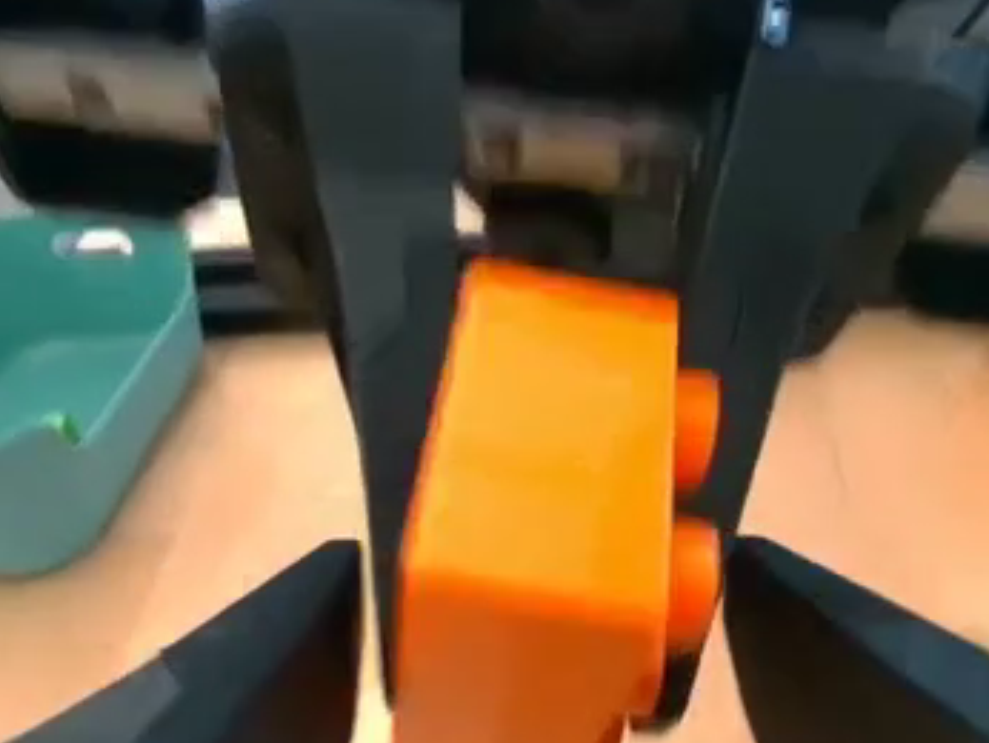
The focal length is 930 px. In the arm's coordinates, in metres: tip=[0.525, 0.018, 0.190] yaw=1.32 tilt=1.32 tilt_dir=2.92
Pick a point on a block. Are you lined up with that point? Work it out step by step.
Block: at (541, 530)
Where the gripper would land, going straight down: (541, 597)
Offset right in the image ≈ 0.001 m
Offset up in the image ≈ -0.028 m (measured in the arm's xy plane; from this camera angle, the point appears above the landing spot)
Image right, in the arm's axes = (cos(yaw), sin(yaw)) = (cos(1.32), sin(1.32)) = (0.248, 0.969)
Image up, in the arm's axes = (-sin(yaw), cos(yaw)) = (-0.969, 0.248)
Move = offset right * image right + offset up * image up = 0.001 * (0.248, 0.969) + (-0.028) * (-0.969, 0.248) = (0.027, -0.006) m
Goal = tip + move = (0.525, 0.018) + (0.027, -0.006) = (0.552, 0.012) m
Length of the move = sqrt(0.027^2 + (-0.006)^2) = 0.028 m
Lined up (within 0.02 m)? 0.028 >= 0.02, so no
